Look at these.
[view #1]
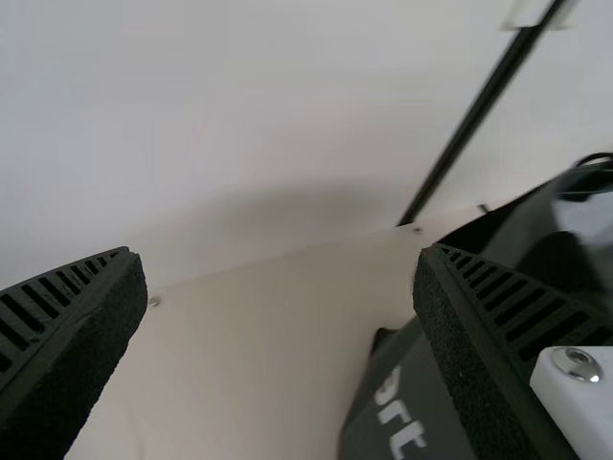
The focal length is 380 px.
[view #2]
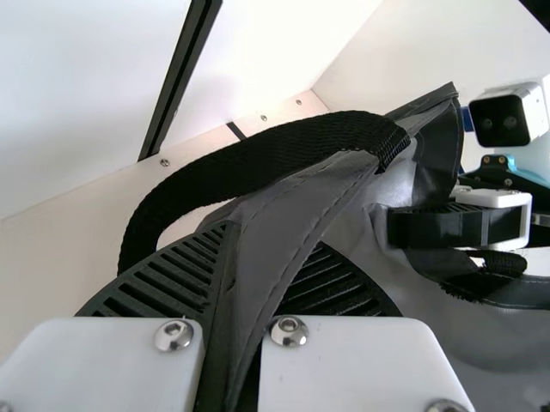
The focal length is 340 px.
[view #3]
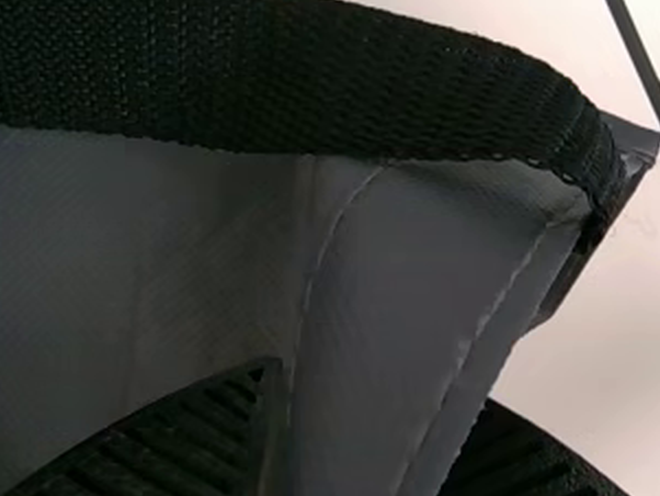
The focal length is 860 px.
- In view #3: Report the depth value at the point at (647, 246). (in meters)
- 0.504 m
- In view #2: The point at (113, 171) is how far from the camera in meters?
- 0.472 m
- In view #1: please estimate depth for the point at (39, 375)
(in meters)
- 0.068 m
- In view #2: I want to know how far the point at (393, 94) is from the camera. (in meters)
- 0.737 m
